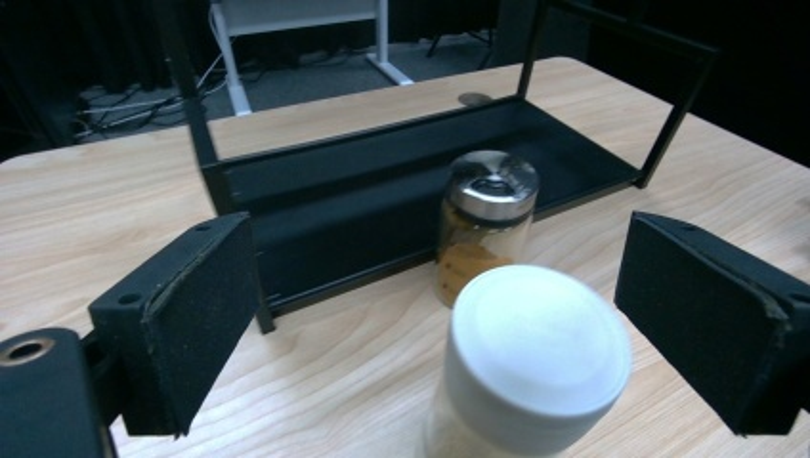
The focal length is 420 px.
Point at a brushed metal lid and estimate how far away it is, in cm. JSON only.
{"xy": [493, 186], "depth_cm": 22.7}
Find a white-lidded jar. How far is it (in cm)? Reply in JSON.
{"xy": [537, 357], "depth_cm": 11.1}
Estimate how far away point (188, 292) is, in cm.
7.1
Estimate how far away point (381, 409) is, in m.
0.226
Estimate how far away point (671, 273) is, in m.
0.082
